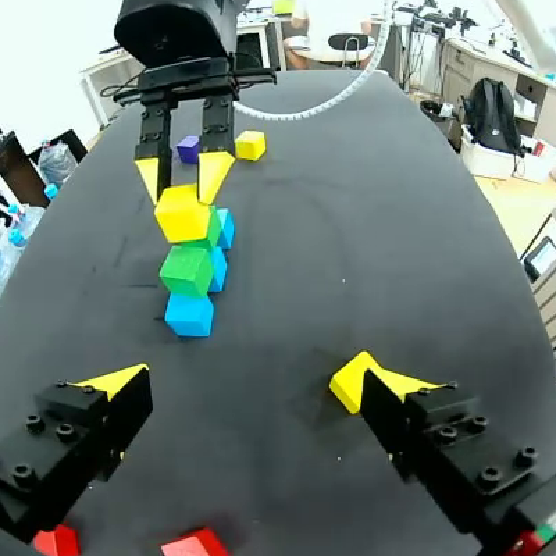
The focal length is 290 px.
Query: Is the yellow cube seen at x=181, y=216 less wide than 8 centimeters?
[A] Yes [B] No
Result: [A] Yes
Query: where is the green cube seen at x=188, y=271 relative to the yellow cube seen at x=181, y=216 in camera left/right, up/down, forward/back terms?
[A] 0.3 centimeters to the right, then 4.0 centimeters up, then 1.1 centimeters forward [B] 0.3 centimeters to the right, then 4.0 centimeters down, then 1.1 centimeters forward
Result: [B] 0.3 centimeters to the right, then 4.0 centimeters down, then 1.1 centimeters forward
Query: Which way does the green cube seen at x=188, y=271 need to move relative to the camera to reach the purple cube seen at x=188, y=149, farther or closer?
[A] farther [B] closer
Result: [A] farther
Query: Picture the camera frozen in place: which way must the purple cube seen at x=188, y=149 move to reach the horizontal centre of the image?
[A] right [B] left
Result: [A] right
Query: Is the green cube seen at x=188, y=271 too wide to fit between the fingers when they open to 2 centimeters?
[A] Yes [B] No
Result: [A] Yes
Query: Where the blue cube seen at x=191, y=313 currently is, that's where the purple cube seen at x=188, y=149 should go; what's the move in the camera's left/right, up/down and forward/back directions?
[A] 4.5 centimeters to the right, then 20.2 centimeters up, then 16.5 centimeters back [B] 4.5 centimeters to the right, then 20.2 centimeters down, then 16.5 centimeters back [C] 4.5 centimeters to the left, then 20.2 centimeters up, then 16.5 centimeters back [D] 4.5 centimeters to the left, then 20.2 centimeters down, then 16.5 centimeters back
Result: [B] 4.5 centimeters to the right, then 20.2 centimeters down, then 16.5 centimeters back
